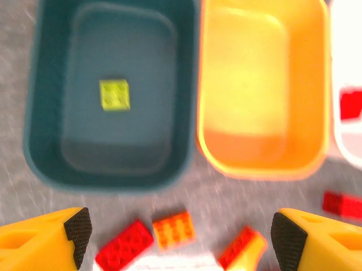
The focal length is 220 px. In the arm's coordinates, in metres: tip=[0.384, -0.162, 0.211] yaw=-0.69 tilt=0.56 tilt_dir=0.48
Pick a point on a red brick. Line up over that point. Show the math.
Red brick: at (124, 245)
Going straight down, the gripper lands at: (147, 173)
Error right in the picture: about -0.027 m
Error up in the picture: about -0.082 m
Picture right, in the arm's axes = (cos(yaw), sin(yaw)) = (cos(-0.69), sin(-0.69)) = (0.771, -0.637)
Picture up, in the arm's axes = (-sin(yaw), cos(yaw)) = (0.637, 0.771)
Move = error right * picture right + error up * picture up = -0.027 * (0.771, -0.637) + (-0.082) * (0.637, 0.771) = (-0.073, -0.046) m
Target = tip + move = (0.384, -0.162) + (-0.073, -0.046) = (0.311, -0.208) m
Length of the move = sqrt((-0.073)^2 + (-0.046)^2) = 0.086 m
Lined up already (within 0.02 m)? 0.086 >= 0.02, so no
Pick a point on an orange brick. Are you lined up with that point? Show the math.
Orange brick: at (174, 229)
Going straight down, the gripper lands at: (147, 173)
Error right in the picture: about 0.033 m
Error up in the picture: about -0.068 m
Picture right, in the arm's axes = (cos(yaw), sin(yaw)) = (cos(-0.69), sin(-0.69)) = (0.771, -0.637)
Picture up, in the arm's axes = (-sin(yaw), cos(yaw)) = (0.637, 0.771)
Move = error right * picture right + error up * picture up = 0.033 * (0.771, -0.637) + (-0.068) * (0.637, 0.771) = (-0.018, -0.073) m
Target = tip + move = (0.384, -0.162) + (-0.018, -0.073) = (0.366, -0.235) m
Length of the move = sqrt((-0.018)^2 + (-0.073)^2) = 0.075 m
Lined up (within 0.02 m)? 0.075 >= 0.02, so no
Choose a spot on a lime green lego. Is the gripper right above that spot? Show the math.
Lime green lego: at (114, 94)
Going straight down, the gripper lands at: (147, 173)
Error right in the picture: about -0.038 m
Error up in the picture: about 0.096 m
Picture right, in the arm's axes = (cos(yaw), sin(yaw)) = (cos(-0.69), sin(-0.69)) = (0.771, -0.637)
Picture up, in the arm's axes = (-sin(yaw), cos(yaw)) = (0.637, 0.771)
Move = error right * picture right + error up * picture up = -0.038 * (0.771, -0.637) + 0.096 * (0.637, 0.771) = (0.032, 0.098) m
Target = tip + move = (0.384, -0.162) + (0.032, 0.098) = (0.416, -0.064) m
Length of the move = sqrt(0.032^2 + 0.098^2) = 0.103 m
Lined up (within 0.02 m)? 0.103 >= 0.02, so no
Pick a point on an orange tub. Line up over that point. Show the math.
Orange tub: at (243, 85)
Going straight down, the gripper lands at: (147, 173)
Error right in the picture: about 0.137 m
Error up in the picture: about 0.120 m
Picture right, in the arm's axes = (cos(yaw), sin(yaw)) = (cos(-0.69), sin(-0.69)) = (0.771, -0.637)
Picture up, in the arm's axes = (-sin(yaw), cos(yaw)) = (0.637, 0.771)
Move = error right * picture right + error up * picture up = 0.137 * (0.771, -0.637) + 0.120 * (0.637, 0.771) = (0.182, 0.005) m
Target = tip + move = (0.384, -0.162) + (0.182, 0.005) = (0.566, -0.157) m
Length of the move = sqrt(0.182^2 + 0.005^2) = 0.182 m
Lined up already (within 0.02 m)? 0.182 >= 0.02, so no
